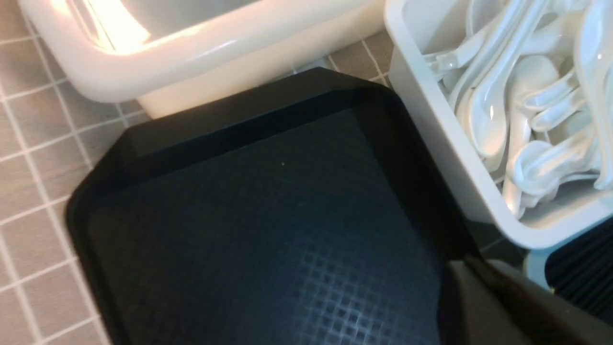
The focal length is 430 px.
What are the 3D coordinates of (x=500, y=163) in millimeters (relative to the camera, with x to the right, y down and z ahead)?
(144, -13, 340)

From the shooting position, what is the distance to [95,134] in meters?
0.361

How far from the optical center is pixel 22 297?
322mm

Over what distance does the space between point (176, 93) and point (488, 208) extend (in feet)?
0.794

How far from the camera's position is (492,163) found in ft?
1.108

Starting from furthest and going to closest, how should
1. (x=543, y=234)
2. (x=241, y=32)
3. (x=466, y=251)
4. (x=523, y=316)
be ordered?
1. (x=466, y=251)
2. (x=543, y=234)
3. (x=241, y=32)
4. (x=523, y=316)

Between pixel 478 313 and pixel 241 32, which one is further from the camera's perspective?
pixel 241 32

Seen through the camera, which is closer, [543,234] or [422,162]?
[543,234]

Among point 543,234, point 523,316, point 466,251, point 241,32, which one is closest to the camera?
point 523,316

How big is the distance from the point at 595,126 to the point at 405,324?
0.221 meters

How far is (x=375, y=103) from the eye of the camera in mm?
407

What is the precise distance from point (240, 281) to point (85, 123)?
18.3cm

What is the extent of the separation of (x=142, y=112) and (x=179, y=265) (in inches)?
5.26

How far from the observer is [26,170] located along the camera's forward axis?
34.4cm

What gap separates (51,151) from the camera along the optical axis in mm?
351

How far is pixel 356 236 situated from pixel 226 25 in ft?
0.685

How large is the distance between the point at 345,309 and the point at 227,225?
12.0cm

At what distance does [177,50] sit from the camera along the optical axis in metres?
0.237

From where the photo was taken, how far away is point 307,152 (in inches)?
15.31

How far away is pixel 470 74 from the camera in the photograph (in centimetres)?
35.7

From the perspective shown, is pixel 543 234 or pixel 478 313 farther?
pixel 543 234

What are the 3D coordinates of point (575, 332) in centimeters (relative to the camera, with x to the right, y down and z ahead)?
(4.5, 2.6, 7.5)

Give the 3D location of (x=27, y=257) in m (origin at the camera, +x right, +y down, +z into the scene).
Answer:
(-0.217, 0.058, 0.329)
